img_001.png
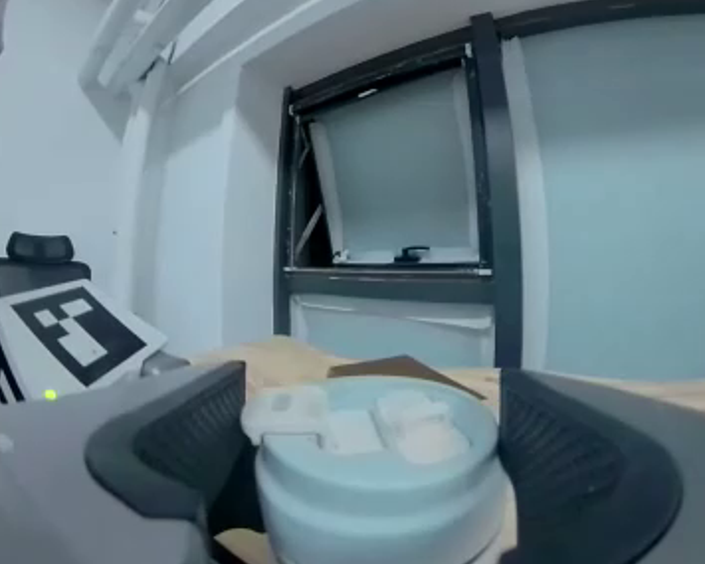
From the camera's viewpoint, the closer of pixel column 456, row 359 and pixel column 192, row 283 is pixel column 456, row 359.
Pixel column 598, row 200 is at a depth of 69 cm.
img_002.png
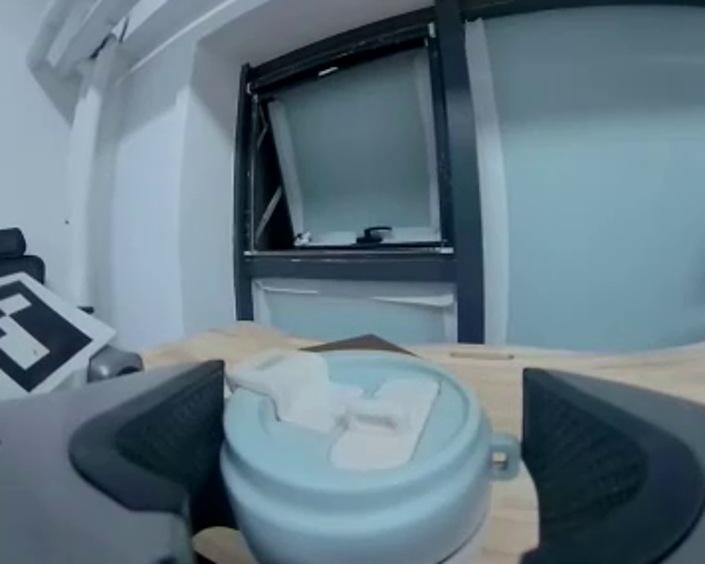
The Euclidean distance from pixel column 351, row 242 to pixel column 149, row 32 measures 146 cm.
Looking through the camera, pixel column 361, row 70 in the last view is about 99 cm away.
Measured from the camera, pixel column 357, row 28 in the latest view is 88 cm away.
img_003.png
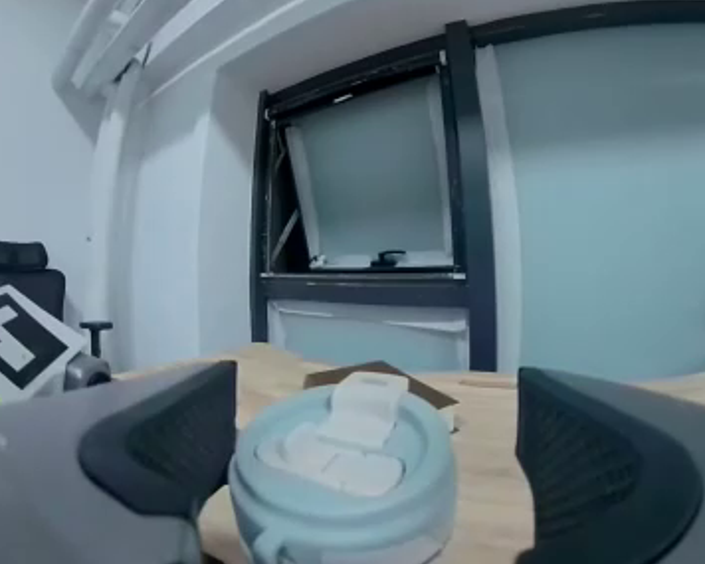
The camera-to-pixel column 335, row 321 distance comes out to 119 cm.
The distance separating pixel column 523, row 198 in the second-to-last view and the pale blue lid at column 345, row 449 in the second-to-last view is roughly 95 cm.
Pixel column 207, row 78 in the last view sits 105 cm from the camera.
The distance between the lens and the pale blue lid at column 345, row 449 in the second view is 7 cm.
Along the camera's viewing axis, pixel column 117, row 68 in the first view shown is 119 cm out.
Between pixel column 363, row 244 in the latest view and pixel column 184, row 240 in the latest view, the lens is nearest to pixel column 184, row 240 in the latest view.
